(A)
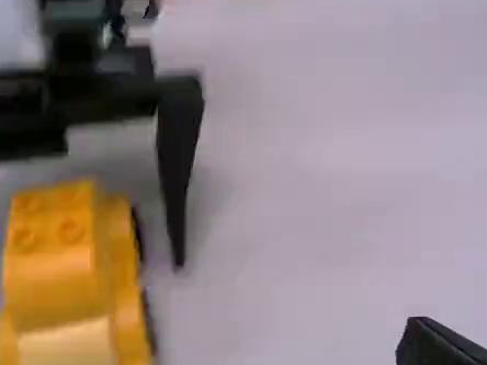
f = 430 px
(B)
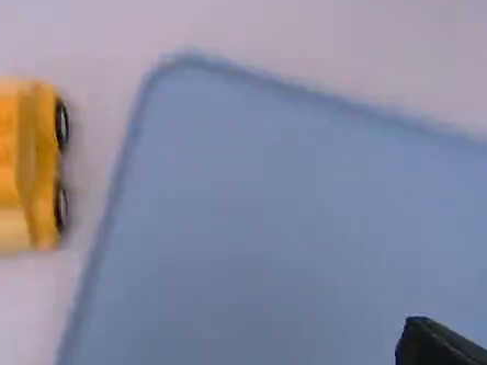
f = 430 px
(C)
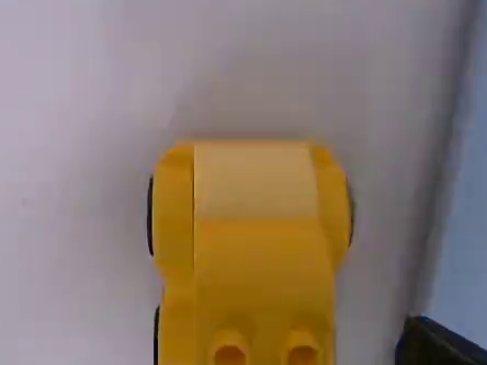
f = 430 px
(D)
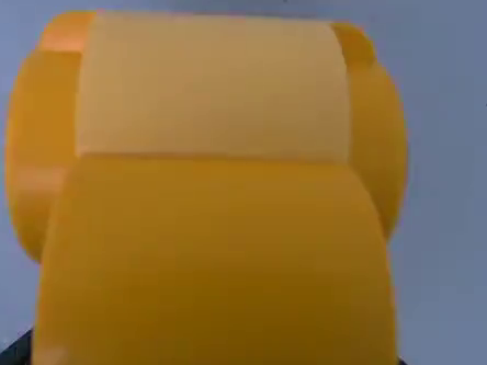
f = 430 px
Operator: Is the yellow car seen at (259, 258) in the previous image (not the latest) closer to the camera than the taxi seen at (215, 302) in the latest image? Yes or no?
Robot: no
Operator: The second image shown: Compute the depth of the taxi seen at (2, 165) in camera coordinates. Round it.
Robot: 21 cm
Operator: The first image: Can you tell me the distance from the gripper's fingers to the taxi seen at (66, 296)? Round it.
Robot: 7 cm
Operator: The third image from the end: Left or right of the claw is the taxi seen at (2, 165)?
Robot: left
